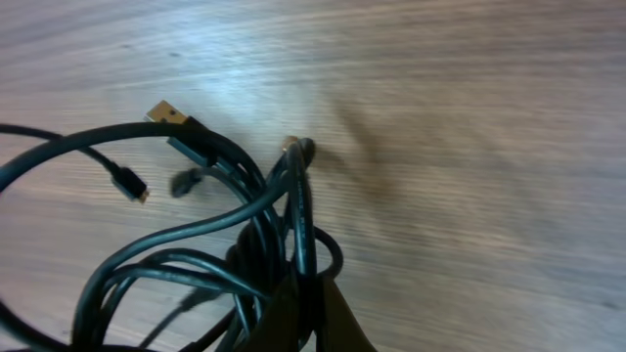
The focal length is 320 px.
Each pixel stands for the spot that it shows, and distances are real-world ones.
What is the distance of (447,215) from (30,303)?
1.529ft

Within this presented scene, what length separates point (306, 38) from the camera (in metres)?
0.190

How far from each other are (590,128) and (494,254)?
0.267 feet

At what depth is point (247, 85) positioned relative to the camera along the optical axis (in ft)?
0.690

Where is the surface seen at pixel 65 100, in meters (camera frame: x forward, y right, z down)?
(0.270, -0.211, -0.065)

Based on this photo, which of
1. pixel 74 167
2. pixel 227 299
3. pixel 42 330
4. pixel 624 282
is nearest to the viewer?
pixel 624 282

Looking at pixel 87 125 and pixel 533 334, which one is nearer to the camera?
pixel 533 334

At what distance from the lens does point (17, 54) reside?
27.6cm

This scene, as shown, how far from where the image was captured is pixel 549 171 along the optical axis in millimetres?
165

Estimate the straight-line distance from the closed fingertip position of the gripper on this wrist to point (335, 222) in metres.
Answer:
0.120

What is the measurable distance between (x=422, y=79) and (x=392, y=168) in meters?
0.053

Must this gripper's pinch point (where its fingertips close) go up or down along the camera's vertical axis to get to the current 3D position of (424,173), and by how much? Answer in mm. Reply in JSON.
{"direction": "up", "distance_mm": 36}

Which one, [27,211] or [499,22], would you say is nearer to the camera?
[499,22]

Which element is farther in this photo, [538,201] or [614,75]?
[538,201]

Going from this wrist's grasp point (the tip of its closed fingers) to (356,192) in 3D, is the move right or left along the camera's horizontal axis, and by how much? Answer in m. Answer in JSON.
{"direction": "right", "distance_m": 0.030}

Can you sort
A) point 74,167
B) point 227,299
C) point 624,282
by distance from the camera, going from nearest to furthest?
point 624,282, point 227,299, point 74,167

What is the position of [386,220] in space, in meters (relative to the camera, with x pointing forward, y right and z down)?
(0.201, 0.049, 0.029)

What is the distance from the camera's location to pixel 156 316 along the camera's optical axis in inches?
11.77

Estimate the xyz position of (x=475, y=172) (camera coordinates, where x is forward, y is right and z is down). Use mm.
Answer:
(177, 93, -2)

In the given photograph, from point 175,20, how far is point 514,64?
211mm

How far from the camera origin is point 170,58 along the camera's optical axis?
22.5 centimetres

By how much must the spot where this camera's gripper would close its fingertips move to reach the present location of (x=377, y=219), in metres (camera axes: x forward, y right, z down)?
(0.108, 0.043, -0.007)

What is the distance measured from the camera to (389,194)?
0.196 metres

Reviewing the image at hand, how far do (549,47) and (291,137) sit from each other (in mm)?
145

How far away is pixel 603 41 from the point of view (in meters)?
0.146

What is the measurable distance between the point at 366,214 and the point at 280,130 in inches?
3.10

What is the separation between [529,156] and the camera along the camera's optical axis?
167mm
